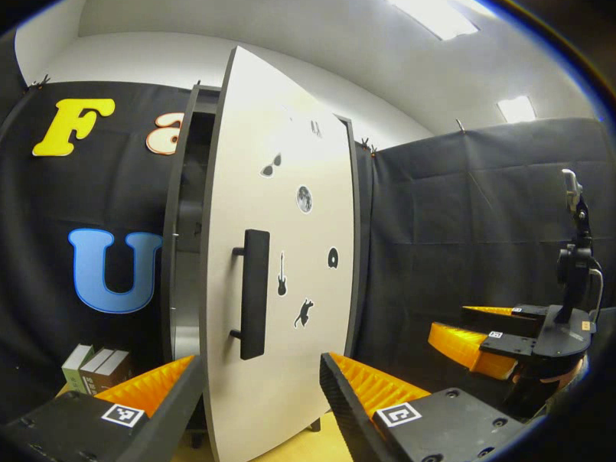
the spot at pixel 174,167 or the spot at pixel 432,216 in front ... the spot at pixel 174,167
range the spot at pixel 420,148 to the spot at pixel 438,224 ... 55.2 cm
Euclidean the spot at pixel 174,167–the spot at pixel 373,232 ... 121.7 cm
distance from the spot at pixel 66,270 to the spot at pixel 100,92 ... 85.2 cm
